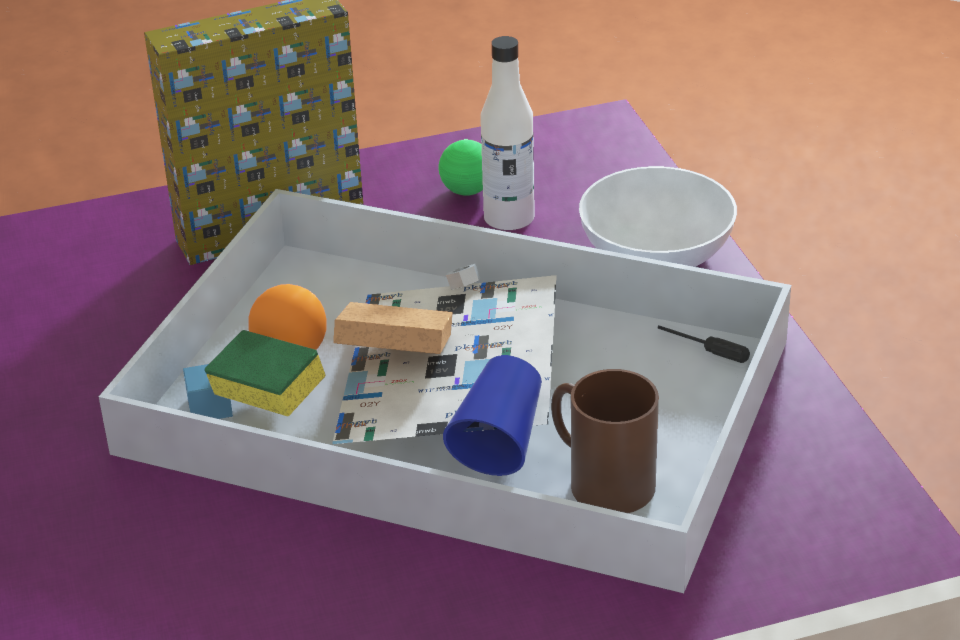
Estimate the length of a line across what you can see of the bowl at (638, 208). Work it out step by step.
Real size ≈ 17.4 cm
Edge pixels: (581, 198), (732, 226)
Apparent size = √((732 − 581)² + (226 − 198)²) = 154 px
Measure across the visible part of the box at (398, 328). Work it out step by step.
Real size ≈ 11.6 cm
Edge pixels: (335, 322), (450, 333)
Apparent size = √((450 − 335)² + (333 − 322)²) = 116 px
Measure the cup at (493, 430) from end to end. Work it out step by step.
Real size ≈ 11.4 cm
Edge pixels: (470, 468), (534, 367)
Apparent size = √((534 − 470)² + (468 − 367)²) = 120 px
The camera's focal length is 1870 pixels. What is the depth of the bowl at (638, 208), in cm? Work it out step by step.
Distance = focal length × real size ÷ apparent size = 1870 × 17.4 ÷ 154 = 211.3 cm
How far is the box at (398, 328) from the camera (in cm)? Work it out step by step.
Distance = focal length × real size ÷ apparent size = 1870 × 11.6 ÷ 116 = 187.0 cm
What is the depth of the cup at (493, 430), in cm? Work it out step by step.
Distance = focal length × real size ÷ apparent size = 1870 × 11.4 ÷ 120 = 177.7 cm
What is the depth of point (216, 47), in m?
2.02
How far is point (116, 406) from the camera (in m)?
1.85
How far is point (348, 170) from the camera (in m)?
2.18
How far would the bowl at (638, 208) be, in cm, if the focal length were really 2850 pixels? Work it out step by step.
Distance = focal length × real size ÷ apparent size = 2850 × 17.4 ÷ 154 = 322.0 cm
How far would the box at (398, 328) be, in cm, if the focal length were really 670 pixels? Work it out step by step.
Distance = focal length × real size ÷ apparent size = 670 × 11.6 ÷ 116 = 67.0 cm
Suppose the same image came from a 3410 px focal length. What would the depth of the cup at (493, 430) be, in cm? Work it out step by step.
Distance = focal length × real size ÷ apparent size = 3410 × 11.4 ÷ 120 = 323.9 cm
